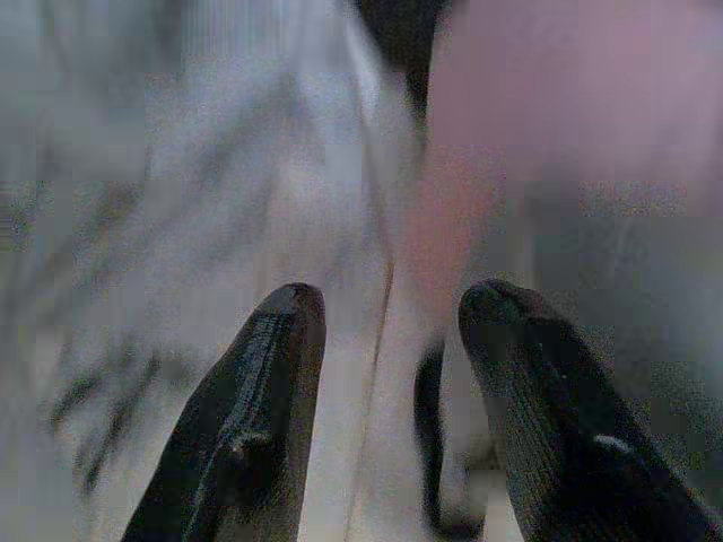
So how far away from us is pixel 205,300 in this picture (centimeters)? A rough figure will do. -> Around 56 cm
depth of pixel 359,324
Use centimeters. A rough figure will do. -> Around 56 cm
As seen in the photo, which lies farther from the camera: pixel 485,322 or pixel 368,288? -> Pixel 368,288
